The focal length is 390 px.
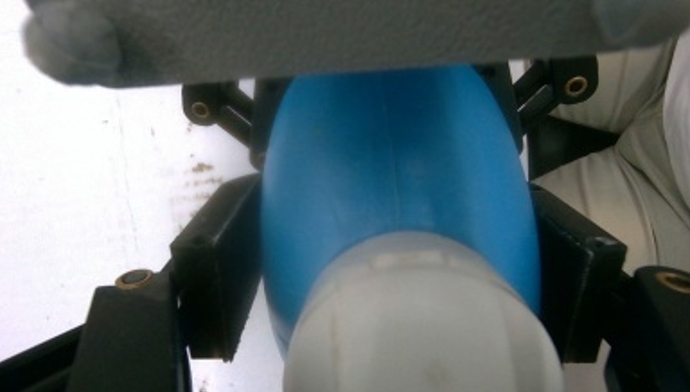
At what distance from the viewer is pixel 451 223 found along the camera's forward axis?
70 millimetres

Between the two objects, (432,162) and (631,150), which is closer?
(432,162)

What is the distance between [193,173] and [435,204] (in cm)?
26.1

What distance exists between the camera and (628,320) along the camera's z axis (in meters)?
0.070

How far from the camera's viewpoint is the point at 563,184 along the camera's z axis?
426mm

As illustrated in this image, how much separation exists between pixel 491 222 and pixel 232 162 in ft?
0.812

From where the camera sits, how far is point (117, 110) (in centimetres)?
29.5

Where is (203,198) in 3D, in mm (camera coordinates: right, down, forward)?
(-108, 2, 296)

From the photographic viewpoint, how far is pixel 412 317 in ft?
0.177

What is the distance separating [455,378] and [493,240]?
29mm

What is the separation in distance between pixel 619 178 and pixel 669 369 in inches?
16.52

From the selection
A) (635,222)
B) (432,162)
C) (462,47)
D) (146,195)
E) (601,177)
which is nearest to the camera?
(462,47)

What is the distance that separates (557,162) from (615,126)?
7.5 cm

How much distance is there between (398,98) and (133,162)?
282 mm

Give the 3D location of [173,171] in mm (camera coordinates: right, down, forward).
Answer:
(-131, -19, 296)

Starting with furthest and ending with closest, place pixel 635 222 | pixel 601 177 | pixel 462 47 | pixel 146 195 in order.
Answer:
pixel 601 177, pixel 635 222, pixel 146 195, pixel 462 47

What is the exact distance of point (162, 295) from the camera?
66 mm

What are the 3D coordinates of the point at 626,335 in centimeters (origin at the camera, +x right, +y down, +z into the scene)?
(5.0, 2.5, 7.0)

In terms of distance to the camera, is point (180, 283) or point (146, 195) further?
point (146, 195)

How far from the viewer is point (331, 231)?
0.071 m

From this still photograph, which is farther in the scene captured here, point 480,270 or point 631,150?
point 631,150

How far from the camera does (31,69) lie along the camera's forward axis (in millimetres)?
297

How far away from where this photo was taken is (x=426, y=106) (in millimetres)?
75
